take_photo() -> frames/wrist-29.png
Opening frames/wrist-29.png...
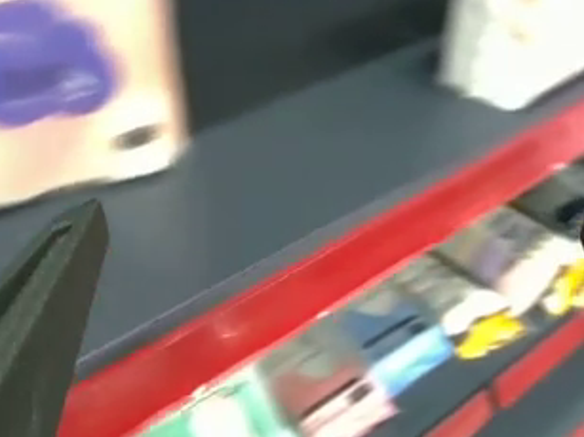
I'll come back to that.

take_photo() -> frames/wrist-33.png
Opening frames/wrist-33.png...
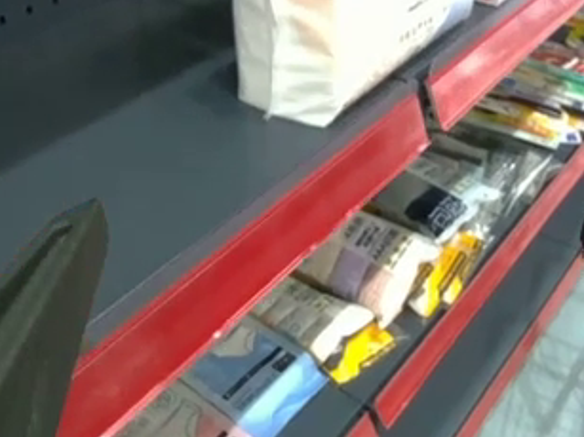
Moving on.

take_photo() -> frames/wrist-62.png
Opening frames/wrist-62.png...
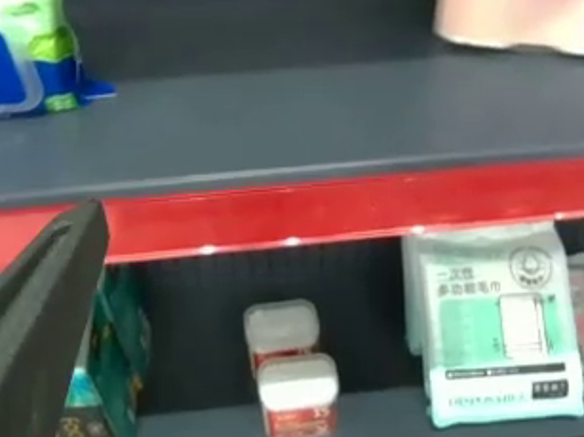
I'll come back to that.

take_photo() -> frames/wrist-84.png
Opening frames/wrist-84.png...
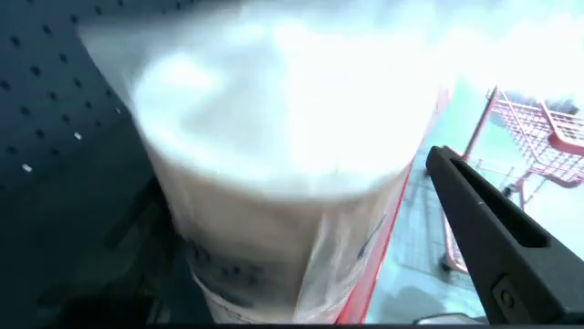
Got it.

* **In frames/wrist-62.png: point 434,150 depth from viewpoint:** 15.8 inches
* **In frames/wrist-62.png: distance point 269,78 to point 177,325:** 17.2 inches
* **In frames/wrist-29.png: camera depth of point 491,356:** 32.0 inches
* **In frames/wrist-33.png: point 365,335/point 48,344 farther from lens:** Point 365,335
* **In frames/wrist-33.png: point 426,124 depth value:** 17.9 inches
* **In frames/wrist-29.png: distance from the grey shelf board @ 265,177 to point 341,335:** 16.7 inches
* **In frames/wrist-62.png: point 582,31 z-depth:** 18.9 inches
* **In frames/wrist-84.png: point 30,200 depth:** 11.0 inches
